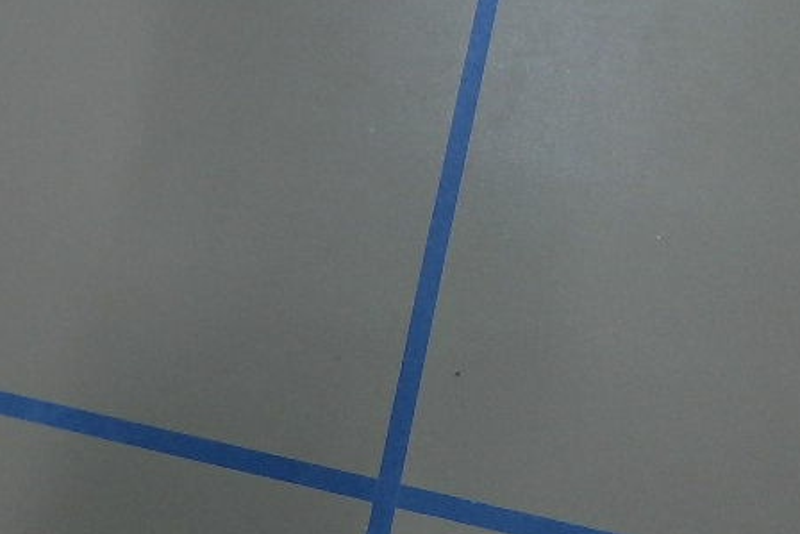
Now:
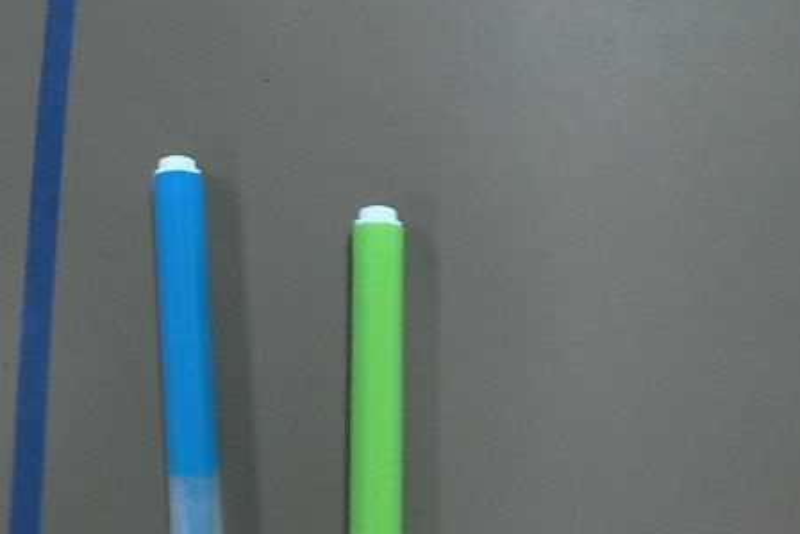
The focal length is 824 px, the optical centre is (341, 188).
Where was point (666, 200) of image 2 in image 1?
[74, 95]
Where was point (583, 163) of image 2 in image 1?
[29, 62]
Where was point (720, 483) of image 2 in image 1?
[45, 274]
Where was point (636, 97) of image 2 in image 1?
[78, 28]
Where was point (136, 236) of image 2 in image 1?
out of view
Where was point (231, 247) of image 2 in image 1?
out of view
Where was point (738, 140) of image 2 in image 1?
[134, 66]
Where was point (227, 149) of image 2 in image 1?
out of view
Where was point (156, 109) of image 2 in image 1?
out of view
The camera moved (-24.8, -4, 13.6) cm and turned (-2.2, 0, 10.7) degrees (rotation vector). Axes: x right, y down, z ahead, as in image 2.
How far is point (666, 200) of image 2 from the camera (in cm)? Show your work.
Same point in image 1: (74, 95)
Lens distortion: small
Corrected for the turn = (74, 95) rotated by (2.2, 0, -10.7) degrees = (57, 115)
Shift in x = 57 - 666 = -609 px
Pixels from centre = 57 - 341 = -284 px
Depth = (focal length * move right - pixels from centre * move ahead) / shift = (824 * (-24.8) - (-284) * 13.6) / (-609) = (-20435.2 - (-3862.4)) / (-609) = -16572.8 / (-609) = 27.2 cm
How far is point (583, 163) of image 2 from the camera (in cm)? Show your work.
Same point in image 1: (29, 62)
Lens distortion: small
Corrected for the turn = (29, 62) rotated by (2.2, 0, -10.7) degrees = (6, 90)
Shift in x = 6 - 583 = -577 px
Pixels from centre = 6 - 341 = -335 px
Depth = (focal length * move right - pixels from centre * move ahead) / shift = (824 * (-24.8) - (-335) * 13.6) / (-577) = (-20435.2 - (-4556)) / (-577) = -15879.2 / (-577) = 27.5 cm
